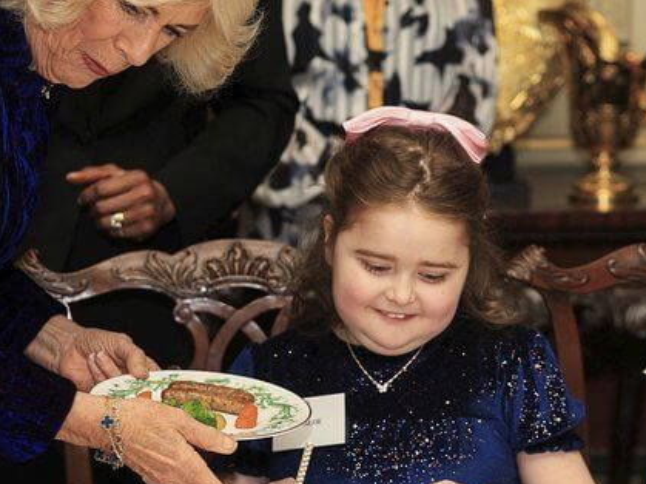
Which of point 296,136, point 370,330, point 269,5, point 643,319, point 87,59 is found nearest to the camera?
point 87,59

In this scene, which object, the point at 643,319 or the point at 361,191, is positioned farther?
the point at 643,319

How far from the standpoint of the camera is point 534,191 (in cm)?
430

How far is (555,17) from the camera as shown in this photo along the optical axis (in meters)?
4.16

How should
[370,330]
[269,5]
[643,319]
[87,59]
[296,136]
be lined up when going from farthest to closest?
[643,319] → [296,136] → [269,5] → [370,330] → [87,59]

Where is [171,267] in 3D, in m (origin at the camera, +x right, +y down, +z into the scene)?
(-0.23, 0.04, 2.66)

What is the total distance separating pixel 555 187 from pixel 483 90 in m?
0.76

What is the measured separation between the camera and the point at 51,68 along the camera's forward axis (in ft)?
6.58

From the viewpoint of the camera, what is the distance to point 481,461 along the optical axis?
2.49m

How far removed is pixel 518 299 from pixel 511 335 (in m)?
0.12

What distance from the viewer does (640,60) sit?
4.14m

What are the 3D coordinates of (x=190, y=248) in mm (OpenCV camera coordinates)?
(-201, 10, 2669)

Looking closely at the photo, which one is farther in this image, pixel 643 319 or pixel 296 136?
pixel 643 319

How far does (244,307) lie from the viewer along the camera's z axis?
2.67 m

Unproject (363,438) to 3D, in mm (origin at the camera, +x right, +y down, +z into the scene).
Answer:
(58, 282, 2518)

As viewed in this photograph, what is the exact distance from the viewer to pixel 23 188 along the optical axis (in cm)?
202

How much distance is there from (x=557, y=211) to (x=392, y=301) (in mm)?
1579

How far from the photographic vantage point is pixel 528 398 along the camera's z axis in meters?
2.52

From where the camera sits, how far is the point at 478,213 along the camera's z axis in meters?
2.55

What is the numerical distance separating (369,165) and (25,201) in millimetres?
655

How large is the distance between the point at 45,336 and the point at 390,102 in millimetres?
1431

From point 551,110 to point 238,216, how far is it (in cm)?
136

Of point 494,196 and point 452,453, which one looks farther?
point 494,196
